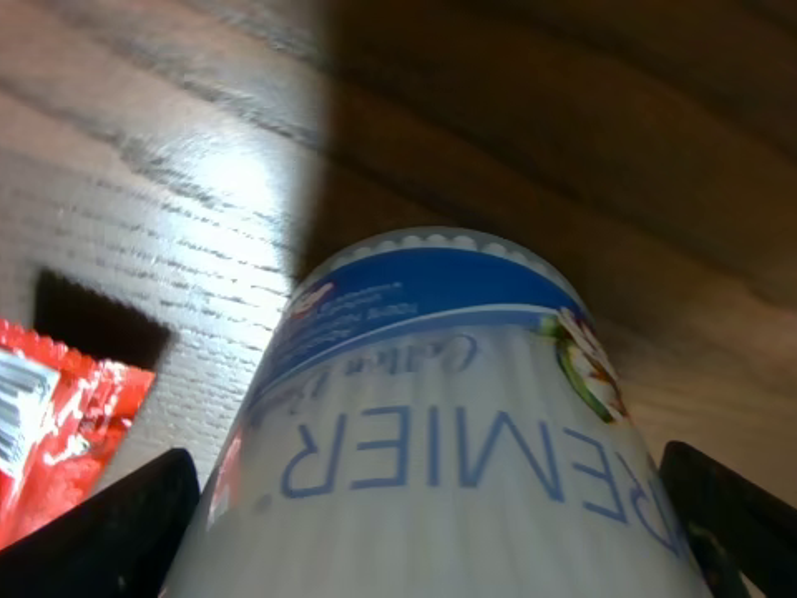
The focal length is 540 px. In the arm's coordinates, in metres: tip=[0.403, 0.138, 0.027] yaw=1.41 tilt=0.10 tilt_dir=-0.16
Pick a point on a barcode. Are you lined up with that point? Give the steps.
Barcode: at (22, 381)
Where the gripper would land: (418, 363)
Error right in the picture ≈ -0.085 m
Error up in the picture ≈ 0.004 m
Picture right, in the arm's axes = (cos(yaw), sin(yaw)) = (cos(1.41), sin(1.41)) = (0.160, 0.987)
Picture up, in the arm's axes = (-sin(yaw), cos(yaw)) = (-0.987, 0.160)
Move = error right × picture right + error up × picture up = -0.085 × (0.160, 0.987) + 0.004 × (-0.987, 0.160) = (-0.018, -0.083) m
New position = tip + move = (0.403, 0.138) + (-0.018, -0.083) = (0.385, 0.055) m
Length of the move = √((-0.018)² + (-0.083)²) = 0.085 m
Lined up (within 0.02 m)? 0.085 ≥ 0.02, so no
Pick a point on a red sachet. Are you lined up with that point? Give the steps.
Red sachet: at (67, 397)
Where the gripper would land: (418, 363)
Error right in the picture ≈ -0.078 m
Error up in the picture ≈ 0.000 m
Picture right, in the arm's axes = (cos(yaw), sin(yaw)) = (cos(1.41), sin(1.41)) = (0.160, 0.987)
Picture up, in the arm's axes = (-sin(yaw), cos(yaw)) = (-0.987, 0.160)
Move = error right × picture right + error up × picture up = -0.078 × (0.160, 0.987) + 0.000 × (-0.987, 0.160) = (-0.012, -0.077) m
New position = tip + move = (0.403, 0.138) + (-0.012, -0.077) = (0.391, 0.061) m
Length of the move = √((-0.012)² + (-0.077)²) = 0.078 m
Lined up (within 0.02 m)? 0.078 ≥ 0.02, so no
